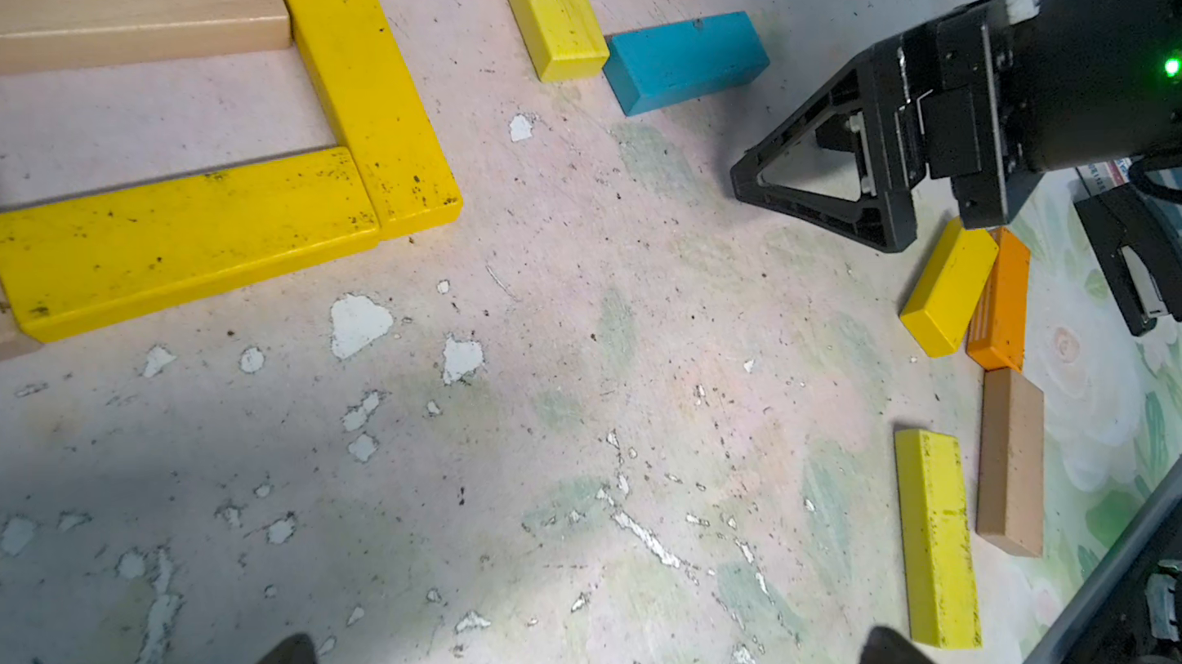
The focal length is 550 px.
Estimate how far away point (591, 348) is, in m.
0.212
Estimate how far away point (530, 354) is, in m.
0.201
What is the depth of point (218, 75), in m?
0.178
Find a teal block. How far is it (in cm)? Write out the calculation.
Pixel: (680, 61)
Edge pixels: (675, 24), (694, 97)
Apparent size = √((694 - 675)² + (97 - 24)²) = 75 px
True size ≈ 3.3 cm
Distance = focal length · true size / apparent size = 550 · 3.3 / 75 = 24.2 cm
